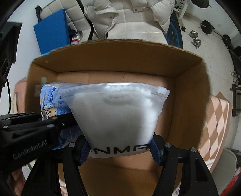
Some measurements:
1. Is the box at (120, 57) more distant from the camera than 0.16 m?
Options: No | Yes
No
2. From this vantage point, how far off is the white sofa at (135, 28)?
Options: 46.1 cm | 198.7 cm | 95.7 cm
46.1 cm
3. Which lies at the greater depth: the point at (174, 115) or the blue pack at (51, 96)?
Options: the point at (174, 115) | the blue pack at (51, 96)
the point at (174, 115)
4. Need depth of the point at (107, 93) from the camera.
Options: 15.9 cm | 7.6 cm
7.6 cm
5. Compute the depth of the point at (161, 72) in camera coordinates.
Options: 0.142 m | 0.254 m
0.142 m
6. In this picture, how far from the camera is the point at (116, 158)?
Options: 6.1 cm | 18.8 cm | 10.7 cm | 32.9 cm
18.8 cm
